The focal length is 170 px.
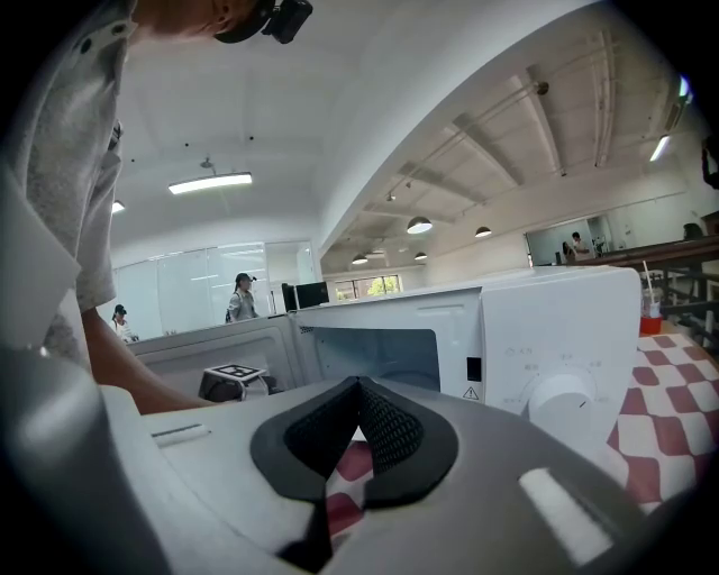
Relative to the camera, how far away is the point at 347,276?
494.8cm

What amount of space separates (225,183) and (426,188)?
13.185 ft

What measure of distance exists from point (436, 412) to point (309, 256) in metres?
3.666

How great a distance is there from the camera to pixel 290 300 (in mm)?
1528

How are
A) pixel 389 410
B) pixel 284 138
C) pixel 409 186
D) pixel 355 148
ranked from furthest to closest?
pixel 409 186, pixel 284 138, pixel 355 148, pixel 389 410

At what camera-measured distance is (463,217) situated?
15.148 feet

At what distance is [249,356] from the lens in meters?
0.278

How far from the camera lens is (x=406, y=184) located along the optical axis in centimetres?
333.0

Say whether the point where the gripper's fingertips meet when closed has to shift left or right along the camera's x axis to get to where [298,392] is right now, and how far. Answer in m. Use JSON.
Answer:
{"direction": "left", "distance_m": 0.027}

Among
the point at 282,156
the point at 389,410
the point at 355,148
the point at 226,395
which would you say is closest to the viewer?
the point at 389,410

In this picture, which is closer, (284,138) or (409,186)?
(284,138)

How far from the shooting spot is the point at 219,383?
167 millimetres

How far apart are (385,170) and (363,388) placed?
188.0 cm

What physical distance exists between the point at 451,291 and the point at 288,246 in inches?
142.78

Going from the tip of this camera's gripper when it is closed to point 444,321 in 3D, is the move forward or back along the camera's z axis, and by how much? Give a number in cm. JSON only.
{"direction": "forward", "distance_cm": 3.4}

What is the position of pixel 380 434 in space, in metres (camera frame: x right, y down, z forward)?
(0.011, 0.080, 0.078)

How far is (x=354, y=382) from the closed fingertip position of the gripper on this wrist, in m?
0.011

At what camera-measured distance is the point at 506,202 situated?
350.2cm

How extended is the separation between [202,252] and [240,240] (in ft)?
2.587

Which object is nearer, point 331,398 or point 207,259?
point 331,398

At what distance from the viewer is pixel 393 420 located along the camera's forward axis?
71 mm

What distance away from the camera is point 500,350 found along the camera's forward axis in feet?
0.277

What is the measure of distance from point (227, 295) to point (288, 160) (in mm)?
2732

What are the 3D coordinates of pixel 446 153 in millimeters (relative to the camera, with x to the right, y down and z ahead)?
(1751, -2779, 2681)

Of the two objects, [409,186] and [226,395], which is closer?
[226,395]

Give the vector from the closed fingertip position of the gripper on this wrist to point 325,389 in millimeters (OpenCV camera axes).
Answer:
(-13, 3, -18)

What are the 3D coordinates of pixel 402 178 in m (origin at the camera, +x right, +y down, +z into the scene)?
(0.879, -2.320, 3.093)
